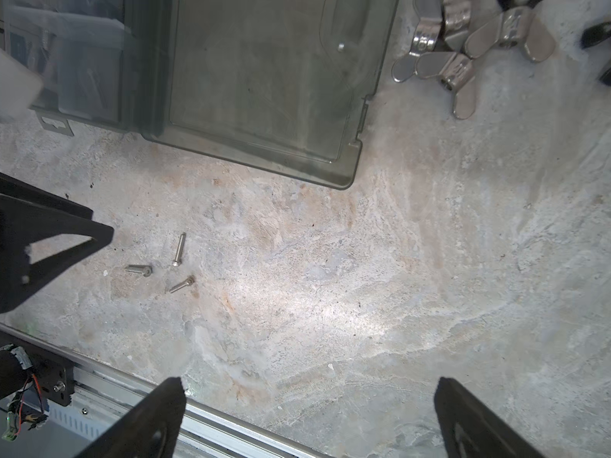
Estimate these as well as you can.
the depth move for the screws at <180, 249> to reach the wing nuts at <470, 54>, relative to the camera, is closer
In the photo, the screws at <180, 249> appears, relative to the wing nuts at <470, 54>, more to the left.
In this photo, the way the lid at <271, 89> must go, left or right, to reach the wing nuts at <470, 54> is right.
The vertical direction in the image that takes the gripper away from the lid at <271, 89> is down.
